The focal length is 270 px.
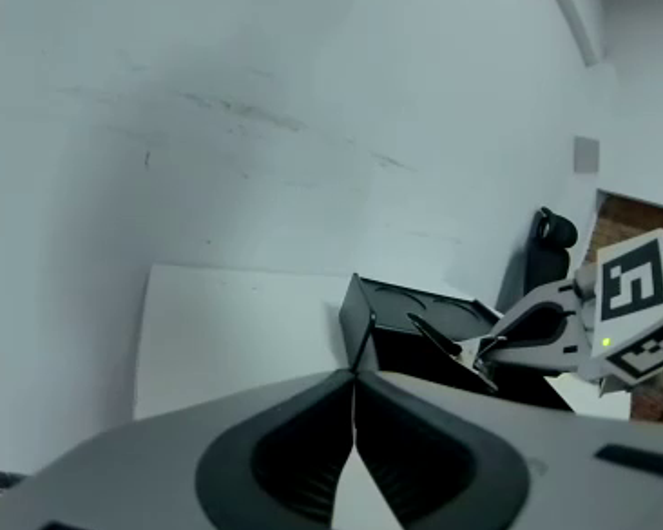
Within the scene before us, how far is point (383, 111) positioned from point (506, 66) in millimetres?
561

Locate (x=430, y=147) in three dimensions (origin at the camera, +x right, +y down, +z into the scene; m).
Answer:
(0.248, -0.297, 0.623)

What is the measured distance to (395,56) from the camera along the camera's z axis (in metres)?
0.484

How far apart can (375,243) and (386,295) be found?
26.3 centimetres

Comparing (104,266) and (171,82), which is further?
(104,266)

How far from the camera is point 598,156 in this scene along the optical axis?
3.384 ft

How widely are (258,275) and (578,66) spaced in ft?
6.088

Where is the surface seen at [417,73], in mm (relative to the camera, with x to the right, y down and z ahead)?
(195, -443, 523)

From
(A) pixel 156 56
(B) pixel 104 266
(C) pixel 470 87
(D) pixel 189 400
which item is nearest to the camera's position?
(D) pixel 189 400

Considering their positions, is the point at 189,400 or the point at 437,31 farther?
the point at 437,31

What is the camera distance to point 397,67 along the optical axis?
0.496 meters

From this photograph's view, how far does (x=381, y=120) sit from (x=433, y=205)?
0.950 ft

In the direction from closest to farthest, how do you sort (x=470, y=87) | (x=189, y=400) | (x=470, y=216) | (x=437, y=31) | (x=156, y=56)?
1. (x=189, y=400)
2. (x=156, y=56)
3. (x=437, y=31)
4. (x=470, y=87)
5. (x=470, y=216)

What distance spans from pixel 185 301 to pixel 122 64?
368mm

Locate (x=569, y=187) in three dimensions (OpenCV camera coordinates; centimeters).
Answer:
(141.1, -43.7, 124.3)

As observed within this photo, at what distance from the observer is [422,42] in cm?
49.4

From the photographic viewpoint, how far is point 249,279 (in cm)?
49.1

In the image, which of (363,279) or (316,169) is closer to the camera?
(363,279)

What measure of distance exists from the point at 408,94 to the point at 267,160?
360 millimetres

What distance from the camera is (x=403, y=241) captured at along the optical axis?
0.699 metres

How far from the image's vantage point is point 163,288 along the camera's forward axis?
0.378 metres

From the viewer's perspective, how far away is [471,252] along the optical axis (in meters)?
0.889

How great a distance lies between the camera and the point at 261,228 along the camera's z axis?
1.666ft
